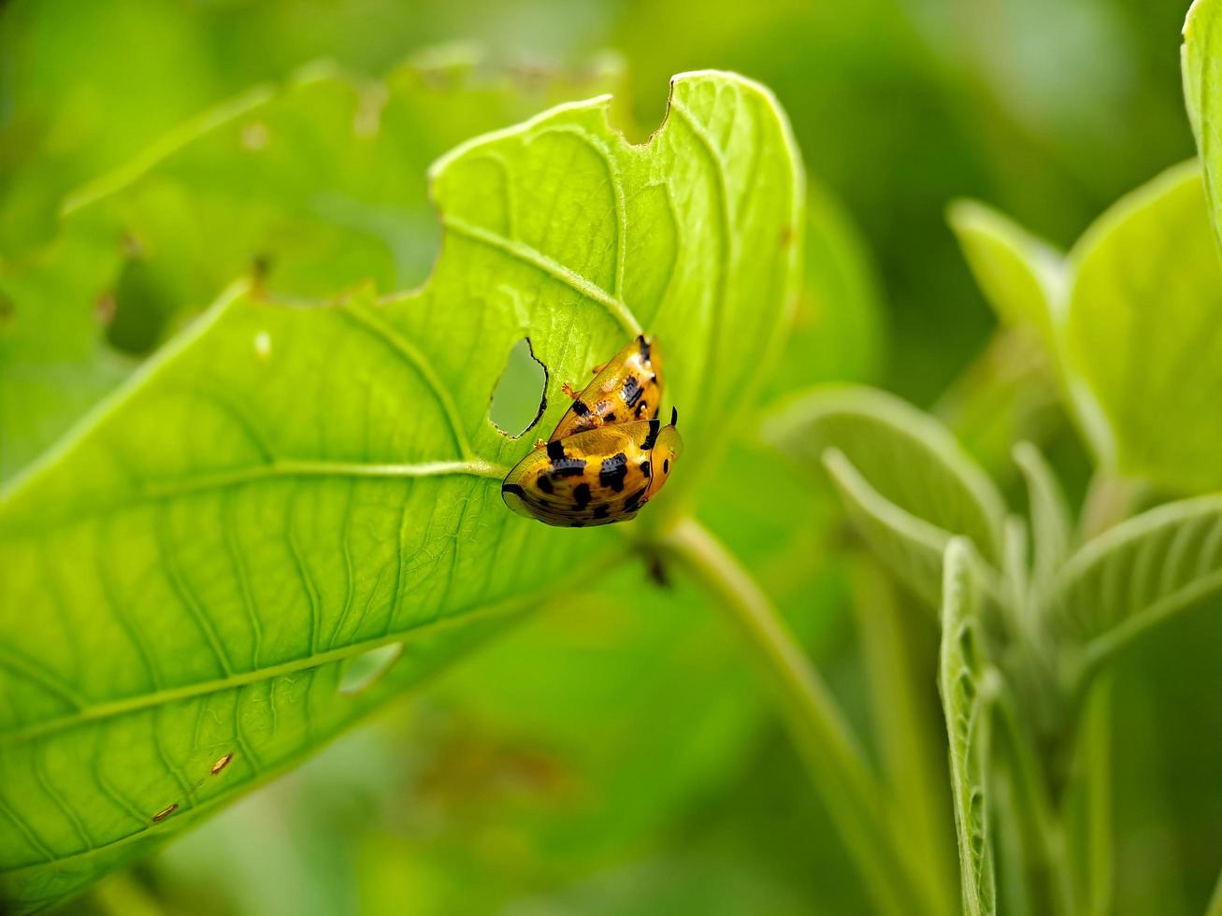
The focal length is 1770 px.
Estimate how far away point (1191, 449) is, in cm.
14.2
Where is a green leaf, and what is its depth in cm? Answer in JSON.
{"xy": [1027, 301], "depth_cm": 14.8}
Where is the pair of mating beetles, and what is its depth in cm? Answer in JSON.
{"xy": [601, 447], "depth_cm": 11.3}
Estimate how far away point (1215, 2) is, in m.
0.107
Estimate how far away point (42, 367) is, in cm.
14.9
